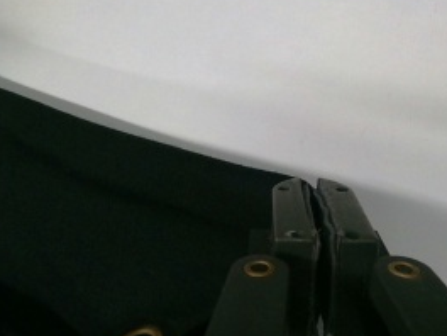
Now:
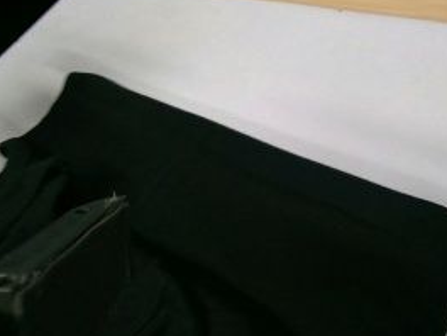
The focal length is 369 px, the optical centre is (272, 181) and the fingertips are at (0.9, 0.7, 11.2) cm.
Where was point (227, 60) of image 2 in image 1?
[92, 38]
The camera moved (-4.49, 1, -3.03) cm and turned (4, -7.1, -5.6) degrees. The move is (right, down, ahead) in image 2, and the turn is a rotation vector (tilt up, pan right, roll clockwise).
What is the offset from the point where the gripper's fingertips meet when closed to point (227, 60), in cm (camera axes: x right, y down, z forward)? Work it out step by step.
Match in image 1: (92, 38)
Lens distortion: small
With the camera's turn undone = (92, 38) rotated by (-4, 7.1, 5.6) degrees = (161, 59)
Parallax in x = 161 − 227 = -66 px
Pixels from centre = 161 − 272 = -111 px
Depth = (focal length × move right − pixels from centre × move ahead) / parallax = (369 × (-4.49) − (-111) × (-3.03)) / (-66) = (-1656.81 − 336.33) / (-66) = -1993.14 / (-66) = 30.2 cm
Right of the camera = (x − centre x) × depth / focal length = (227 − 272) × 30.2 / 369 = -3.7 cm
Down from the camera = (y − centre y) × depth / focal length = (60 − 181) × 30.2 / 369 = -9.9 cm
Offset = (right, down, depth) − fingertips = (-3.7, -9.9, 30.2) − (0.9, 0.7, 11.2) = (-4.6, -10.6, 19.0) cm
Between the fingers? no
